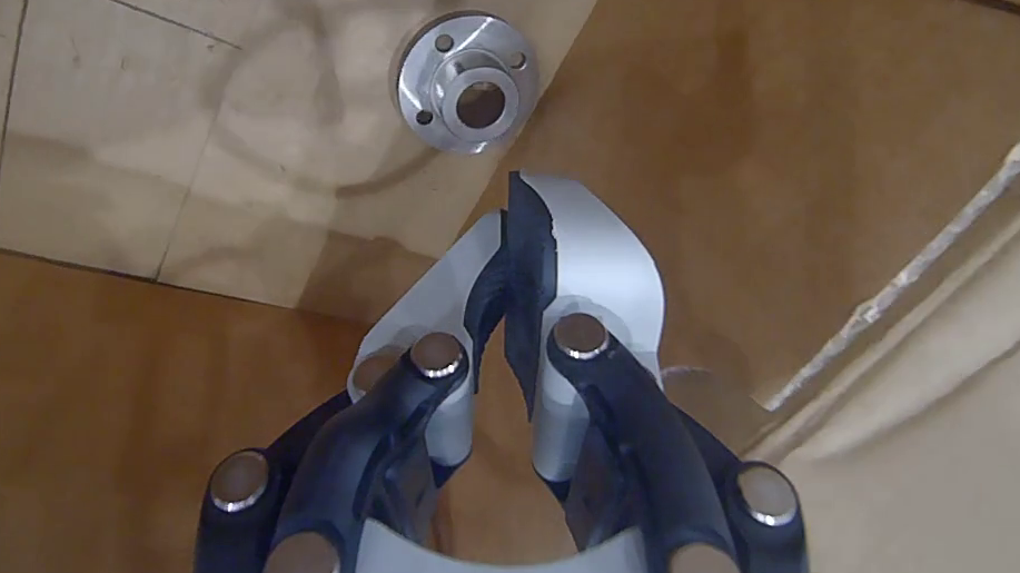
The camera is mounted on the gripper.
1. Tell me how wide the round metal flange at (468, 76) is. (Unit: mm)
Something like 54 millimetres.
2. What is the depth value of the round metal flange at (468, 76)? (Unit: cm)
Maybe 19.0 centimetres.
